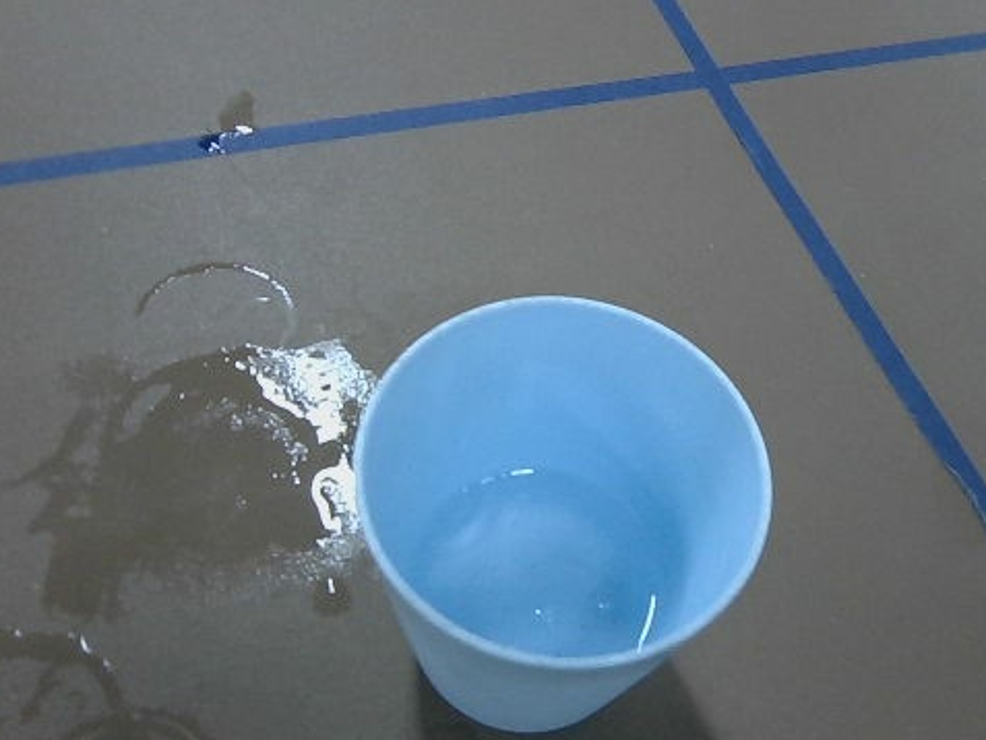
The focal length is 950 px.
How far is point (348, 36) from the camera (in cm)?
36.0
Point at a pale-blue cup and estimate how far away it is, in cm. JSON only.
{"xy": [563, 472], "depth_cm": 23.8}
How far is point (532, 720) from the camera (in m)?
0.202
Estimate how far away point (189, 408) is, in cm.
26.3
